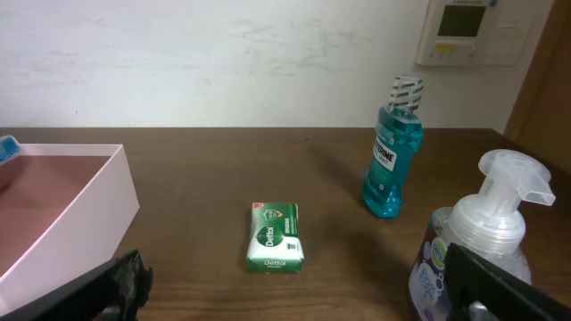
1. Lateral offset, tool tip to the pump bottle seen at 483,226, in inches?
5in right
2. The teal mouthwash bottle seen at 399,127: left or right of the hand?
Right
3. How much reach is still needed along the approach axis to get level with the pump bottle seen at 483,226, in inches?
3in
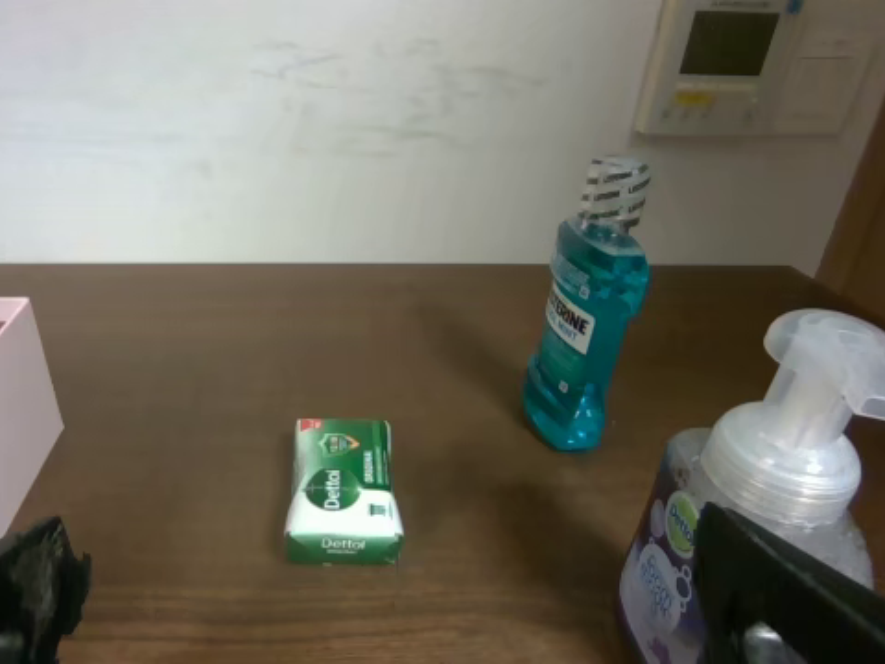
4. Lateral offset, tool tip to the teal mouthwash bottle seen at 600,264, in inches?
5in right
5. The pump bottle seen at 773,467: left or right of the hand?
Right
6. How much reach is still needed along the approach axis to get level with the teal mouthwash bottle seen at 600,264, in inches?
10in
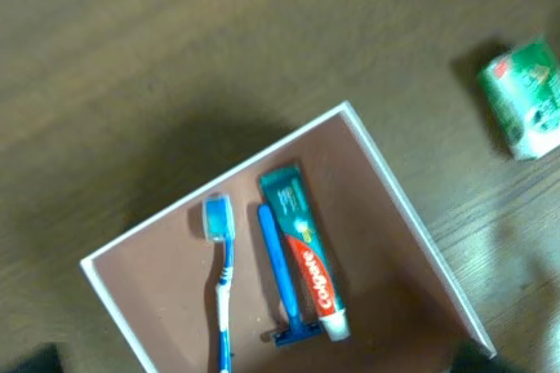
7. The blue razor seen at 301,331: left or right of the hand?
Right
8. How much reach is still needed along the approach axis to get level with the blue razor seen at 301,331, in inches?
8in
